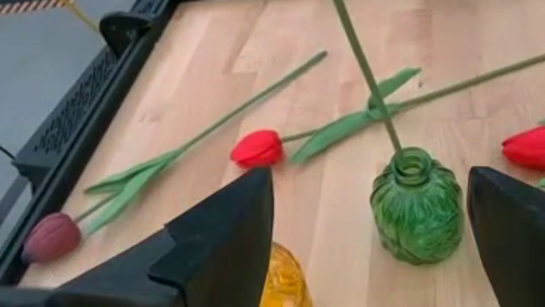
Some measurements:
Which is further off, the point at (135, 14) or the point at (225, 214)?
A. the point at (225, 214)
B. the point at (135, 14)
B.
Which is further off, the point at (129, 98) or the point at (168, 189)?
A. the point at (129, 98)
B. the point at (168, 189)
A.
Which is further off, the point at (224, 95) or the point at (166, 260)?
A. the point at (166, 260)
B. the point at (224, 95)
B.
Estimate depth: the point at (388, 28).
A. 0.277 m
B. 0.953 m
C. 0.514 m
C.
